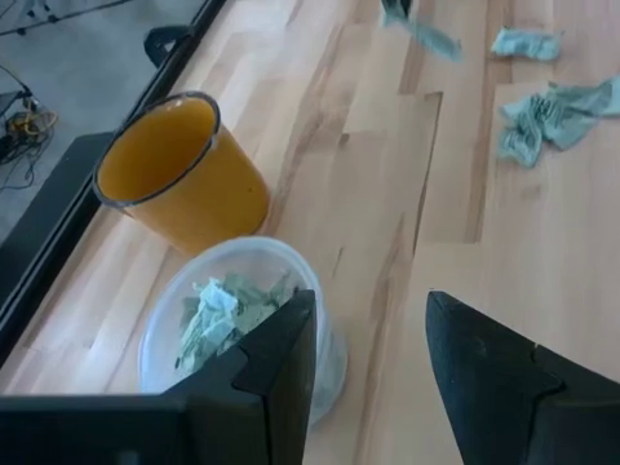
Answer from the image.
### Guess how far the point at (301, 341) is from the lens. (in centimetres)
It's about 8.1 centimetres away.

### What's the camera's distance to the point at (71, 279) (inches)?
Roughly 16.7 inches from the viewpoint.

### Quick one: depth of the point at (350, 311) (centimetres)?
It's 28.7 centimetres away.

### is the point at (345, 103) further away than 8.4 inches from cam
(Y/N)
Y

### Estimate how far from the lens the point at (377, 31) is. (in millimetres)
Approximately 450 millimetres.

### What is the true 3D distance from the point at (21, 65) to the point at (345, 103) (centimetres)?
roughly 404.4 centimetres

